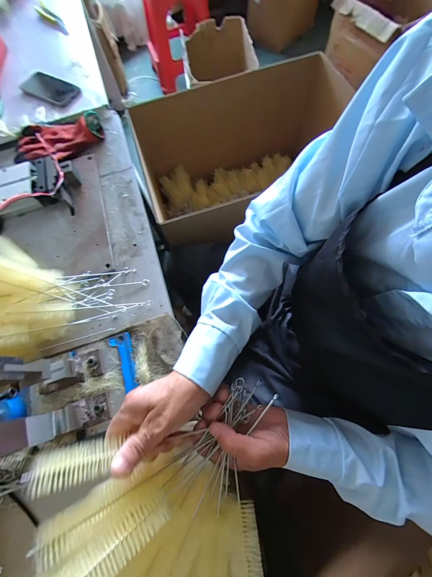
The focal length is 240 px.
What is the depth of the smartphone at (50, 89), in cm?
64.5
